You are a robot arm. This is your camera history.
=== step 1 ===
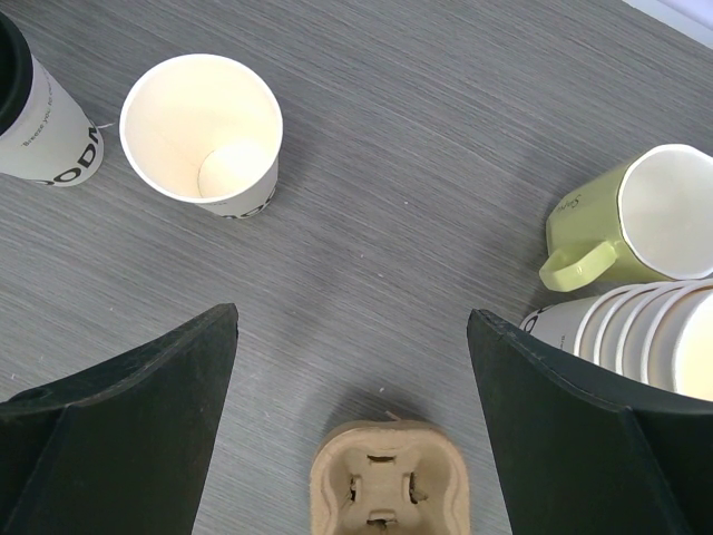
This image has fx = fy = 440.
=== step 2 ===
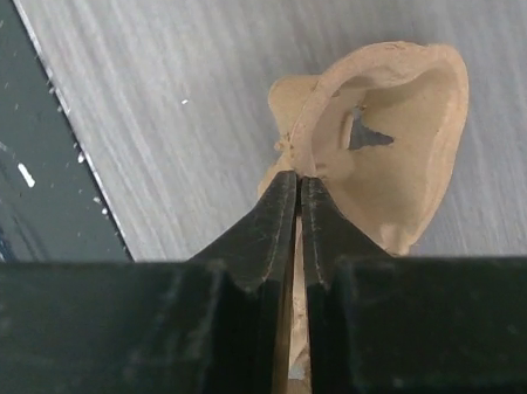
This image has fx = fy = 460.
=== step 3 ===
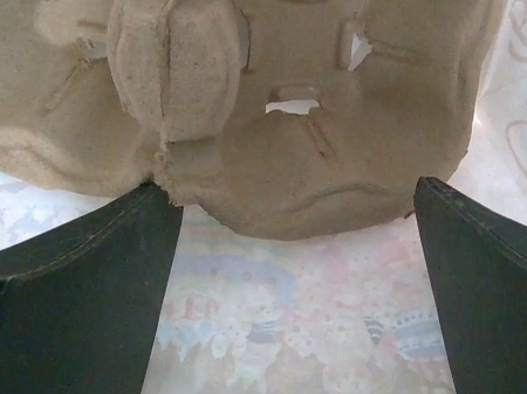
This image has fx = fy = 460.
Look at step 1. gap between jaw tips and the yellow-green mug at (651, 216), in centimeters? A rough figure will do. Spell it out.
twenty-nine centimetres
